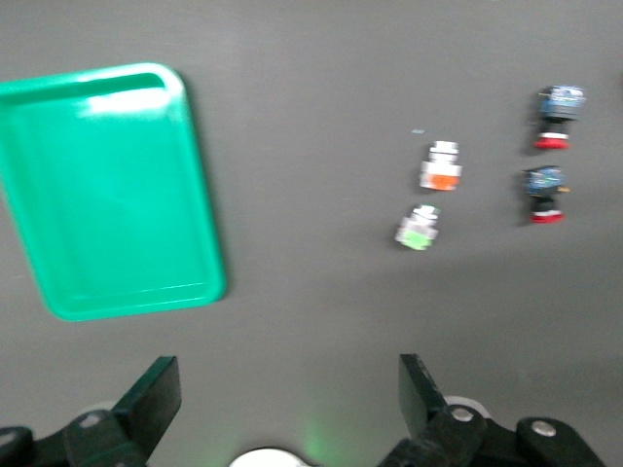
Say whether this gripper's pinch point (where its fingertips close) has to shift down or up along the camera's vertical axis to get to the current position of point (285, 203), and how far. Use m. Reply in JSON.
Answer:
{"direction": "up", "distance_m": 0.110}

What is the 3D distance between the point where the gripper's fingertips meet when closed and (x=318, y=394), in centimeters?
50.3

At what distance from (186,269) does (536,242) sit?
1.711 feet

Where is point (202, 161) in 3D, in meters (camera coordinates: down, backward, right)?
(-0.106, -0.521, -0.154)

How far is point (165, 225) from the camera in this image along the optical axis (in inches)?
21.41

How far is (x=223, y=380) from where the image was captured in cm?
61.8

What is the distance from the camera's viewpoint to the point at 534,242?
55.4 centimetres

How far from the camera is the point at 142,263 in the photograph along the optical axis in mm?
560

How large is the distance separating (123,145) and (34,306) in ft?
0.98

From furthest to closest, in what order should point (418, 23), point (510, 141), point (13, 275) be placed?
point (13, 275) → point (510, 141) → point (418, 23)

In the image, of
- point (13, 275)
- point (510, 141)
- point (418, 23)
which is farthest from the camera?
point (13, 275)

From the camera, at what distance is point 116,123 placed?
1.660ft

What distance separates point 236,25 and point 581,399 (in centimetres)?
78.6

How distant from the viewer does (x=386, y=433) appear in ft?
2.12

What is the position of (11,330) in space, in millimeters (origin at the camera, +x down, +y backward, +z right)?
(147, -591, -479)

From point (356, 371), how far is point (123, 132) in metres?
0.50

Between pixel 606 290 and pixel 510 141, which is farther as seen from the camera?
pixel 606 290

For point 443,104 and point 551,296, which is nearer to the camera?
point 443,104

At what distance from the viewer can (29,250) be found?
526 millimetres

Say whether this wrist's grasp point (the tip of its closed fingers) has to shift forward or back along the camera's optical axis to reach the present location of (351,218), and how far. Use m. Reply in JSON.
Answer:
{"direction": "forward", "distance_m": 0.380}

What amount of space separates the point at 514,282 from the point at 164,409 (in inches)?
22.22

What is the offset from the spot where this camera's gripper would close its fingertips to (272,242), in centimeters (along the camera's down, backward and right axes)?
(-5.5, -38.9, -5.2)

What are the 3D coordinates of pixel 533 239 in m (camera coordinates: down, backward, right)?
(0.003, -0.553, 0.324)

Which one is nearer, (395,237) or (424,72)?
(424,72)

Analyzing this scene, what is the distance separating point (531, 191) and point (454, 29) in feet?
0.78

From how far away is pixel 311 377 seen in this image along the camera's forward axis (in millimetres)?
616

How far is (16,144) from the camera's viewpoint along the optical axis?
508mm
